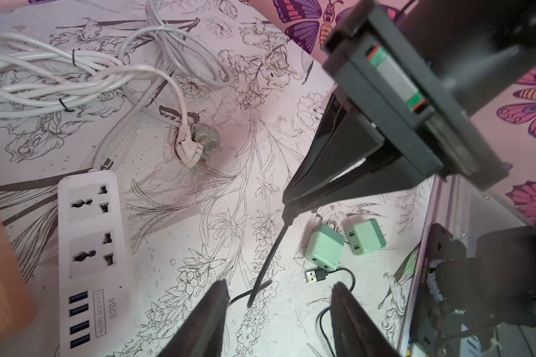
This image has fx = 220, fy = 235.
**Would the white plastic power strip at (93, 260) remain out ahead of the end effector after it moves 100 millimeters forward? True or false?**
false

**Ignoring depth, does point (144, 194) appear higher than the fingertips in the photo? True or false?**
True.

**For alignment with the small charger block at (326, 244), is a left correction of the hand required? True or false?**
false

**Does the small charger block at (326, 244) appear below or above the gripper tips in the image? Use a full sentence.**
The small charger block at (326, 244) appears above the gripper tips in the image.

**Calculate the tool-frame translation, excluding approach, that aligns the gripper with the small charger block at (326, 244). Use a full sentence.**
Aligning the claw with the small charger block at (326, 244) in the gripper frame takes 61 millimeters right and 123 millimeters down.

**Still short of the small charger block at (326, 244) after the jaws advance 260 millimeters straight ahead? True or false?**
false

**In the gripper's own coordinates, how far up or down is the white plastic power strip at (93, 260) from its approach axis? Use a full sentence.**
For the arm to point straight at the white plastic power strip at (93, 260), its up/down shift in the gripper's frame is 69 millimeters down.

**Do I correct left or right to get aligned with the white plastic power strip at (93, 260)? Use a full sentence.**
To reach the white plastic power strip at (93, 260), the hand has to go left.

